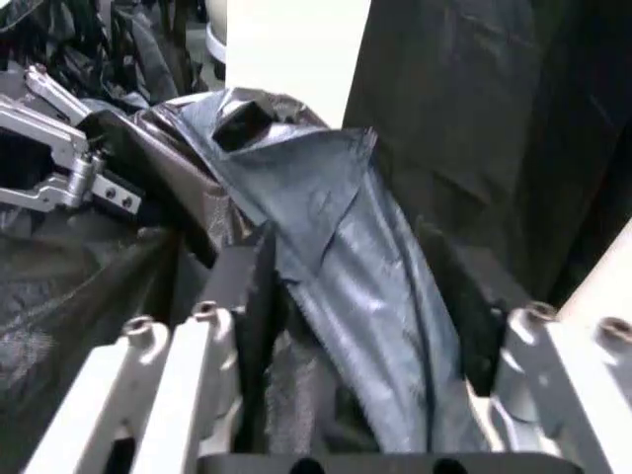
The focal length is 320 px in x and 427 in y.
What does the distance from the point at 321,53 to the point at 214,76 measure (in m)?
0.764

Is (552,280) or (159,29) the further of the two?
(159,29)

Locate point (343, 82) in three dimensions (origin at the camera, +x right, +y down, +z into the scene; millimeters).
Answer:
(54, -203, 555)

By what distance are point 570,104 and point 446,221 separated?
0.163 meters

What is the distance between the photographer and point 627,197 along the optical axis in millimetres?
284

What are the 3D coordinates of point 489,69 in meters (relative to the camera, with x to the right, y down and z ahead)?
(0.197, -0.140, 0.352)

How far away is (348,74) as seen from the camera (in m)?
0.544

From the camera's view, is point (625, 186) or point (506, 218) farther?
point (506, 218)

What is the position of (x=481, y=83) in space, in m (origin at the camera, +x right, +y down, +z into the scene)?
(0.192, -0.132, 0.360)

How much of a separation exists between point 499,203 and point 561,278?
89mm

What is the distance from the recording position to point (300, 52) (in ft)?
2.006

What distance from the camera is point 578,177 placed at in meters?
0.310

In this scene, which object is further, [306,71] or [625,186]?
[306,71]

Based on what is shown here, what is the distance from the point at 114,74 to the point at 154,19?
164mm

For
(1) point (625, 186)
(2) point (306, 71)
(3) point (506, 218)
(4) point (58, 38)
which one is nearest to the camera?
(1) point (625, 186)

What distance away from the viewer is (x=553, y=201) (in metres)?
0.335

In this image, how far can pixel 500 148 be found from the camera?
36.6 cm

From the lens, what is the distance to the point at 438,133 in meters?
0.405

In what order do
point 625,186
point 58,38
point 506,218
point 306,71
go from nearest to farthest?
point 625,186 < point 506,218 < point 306,71 < point 58,38

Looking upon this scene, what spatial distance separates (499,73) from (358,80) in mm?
169

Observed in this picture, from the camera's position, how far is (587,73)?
29.2 centimetres

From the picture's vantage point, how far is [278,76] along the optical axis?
2.209 feet

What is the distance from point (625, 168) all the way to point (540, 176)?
0.068 metres
